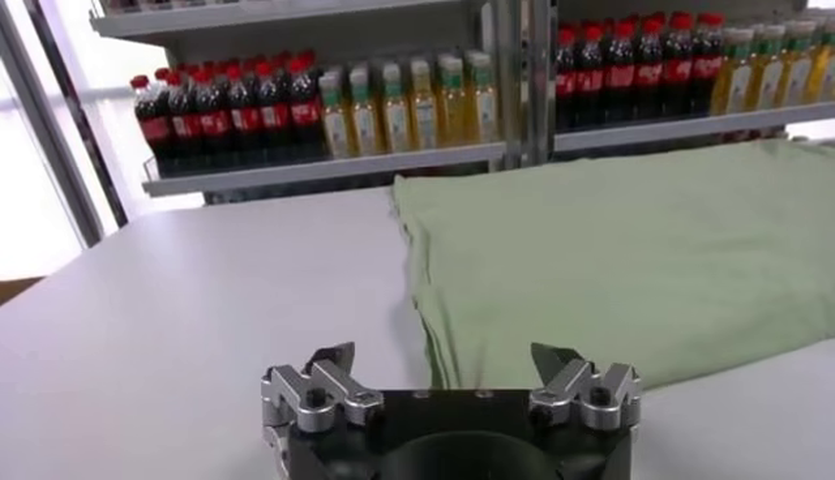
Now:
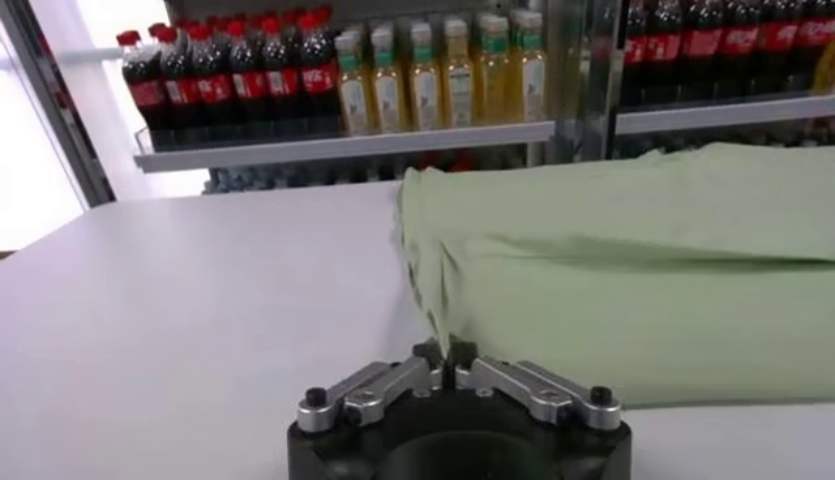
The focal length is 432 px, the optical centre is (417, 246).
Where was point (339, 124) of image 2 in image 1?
[324, 150]
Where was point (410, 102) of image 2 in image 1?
[384, 130]
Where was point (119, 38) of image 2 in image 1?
[132, 82]
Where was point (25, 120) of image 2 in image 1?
[22, 157]
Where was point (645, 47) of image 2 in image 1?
[575, 81]
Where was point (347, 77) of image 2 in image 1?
[330, 110]
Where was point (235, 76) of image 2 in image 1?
[233, 111]
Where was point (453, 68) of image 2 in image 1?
[419, 101]
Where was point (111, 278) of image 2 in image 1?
[172, 255]
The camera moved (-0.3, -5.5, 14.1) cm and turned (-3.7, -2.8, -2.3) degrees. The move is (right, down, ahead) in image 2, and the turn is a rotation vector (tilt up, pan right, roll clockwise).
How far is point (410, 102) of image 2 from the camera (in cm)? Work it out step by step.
In image 1: (384, 130)
Lens distortion: small
Without the rotation = (384, 130) rotated by (3.7, 2.8, 2.3) degrees = (410, 99)
Parallax in y = 99 - 102 = -3 px, too small to triangulate
Estimated depth ≈ 89.2 cm
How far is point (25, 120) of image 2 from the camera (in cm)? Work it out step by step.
In image 1: (22, 157)
Lens distortion: small
Without the rotation = (22, 157) rotated by (3.7, 2.8, 2.3) degrees = (57, 117)
Parallax in x = 57 - 25 = 32 px
Pixels from centre = 57 - 417 = -360 px
Depth = (focal length * move right - pixels from centre * move ahead) / parallax = (432 * (-0.3) - (-360) * 14.1) / 32 = (-129.6 - (-5076)) / 32 = 4946.4 / 32 = 154.6 cm
